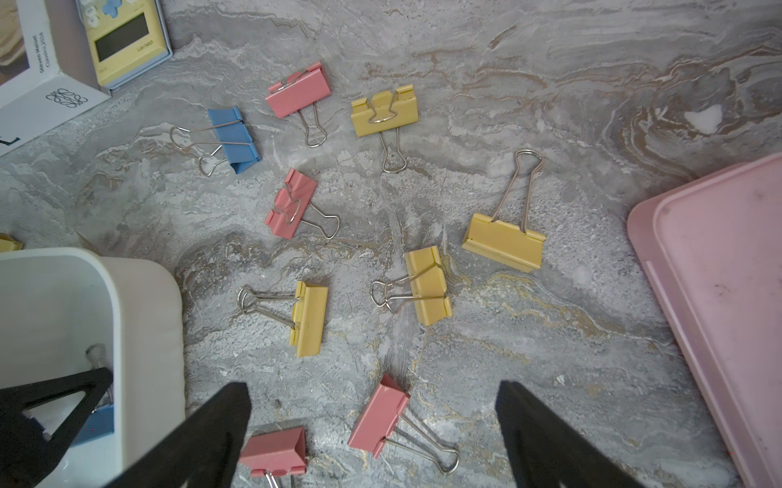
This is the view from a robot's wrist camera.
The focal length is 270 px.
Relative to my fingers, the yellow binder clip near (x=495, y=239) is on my right.
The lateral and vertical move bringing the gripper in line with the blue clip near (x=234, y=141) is 123 mm to the left and 54 mm up.
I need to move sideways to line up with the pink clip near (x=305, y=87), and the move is 59 mm to the left.
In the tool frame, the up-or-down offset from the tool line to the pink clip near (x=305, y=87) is 93 mm up.
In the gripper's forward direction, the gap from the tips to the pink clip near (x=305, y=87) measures 189 mm.
